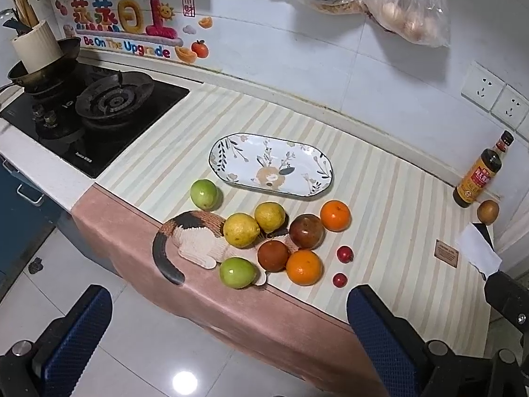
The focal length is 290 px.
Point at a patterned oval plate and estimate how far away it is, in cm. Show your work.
Pixel: (245, 160)
Opposite edges: (210, 153), (332, 175)
Apparent size = sqrt((332 - 210)^2 + (175 - 153)^2) = 124 px
True size: about 27.5 cm
Distance = focal length * true size / apparent size = 290 * 27.5 / 124 = 64.3 cm
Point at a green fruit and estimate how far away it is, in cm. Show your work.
Pixel: (237, 272)
Opposite edges: (220, 267), (255, 279)
Apparent size = sqrt((255 - 220)^2 + (279 - 267)^2) = 37 px
True size: about 6.1 cm
Distance = focal length * true size / apparent size = 290 * 6.1 / 37 = 47.8 cm
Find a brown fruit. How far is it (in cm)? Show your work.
Pixel: (308, 230)
Opposite edges: (297, 217), (316, 246)
Apparent size = sqrt((316 - 297)^2 + (246 - 217)^2) = 35 px
True size: about 6.4 cm
Distance = focal length * true size / apparent size = 290 * 6.4 / 35 = 53.0 cm
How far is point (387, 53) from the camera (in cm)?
49.6
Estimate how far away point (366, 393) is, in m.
0.41
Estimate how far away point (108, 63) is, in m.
0.97
